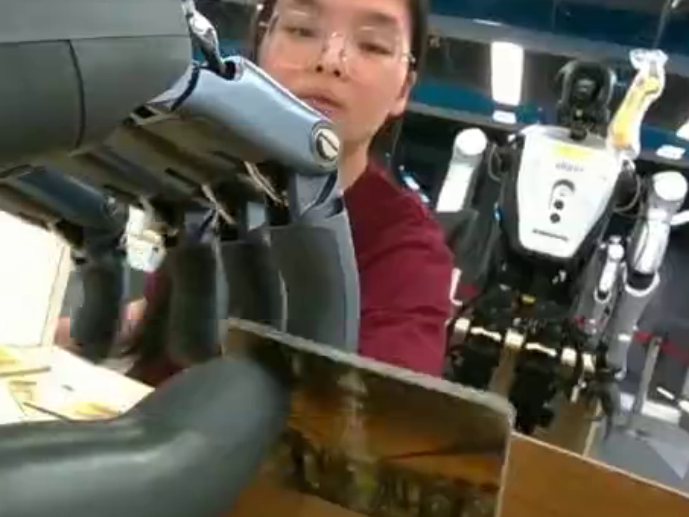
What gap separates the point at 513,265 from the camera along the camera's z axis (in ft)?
6.470

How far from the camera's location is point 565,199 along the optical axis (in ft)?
6.004

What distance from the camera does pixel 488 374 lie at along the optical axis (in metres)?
1.996

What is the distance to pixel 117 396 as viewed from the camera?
51.4 centimetres

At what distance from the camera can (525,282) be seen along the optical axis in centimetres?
197.8

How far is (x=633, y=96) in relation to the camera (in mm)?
1820

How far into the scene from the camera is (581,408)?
2.029m

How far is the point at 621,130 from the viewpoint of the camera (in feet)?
6.040

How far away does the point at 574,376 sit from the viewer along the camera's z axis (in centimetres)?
194.8
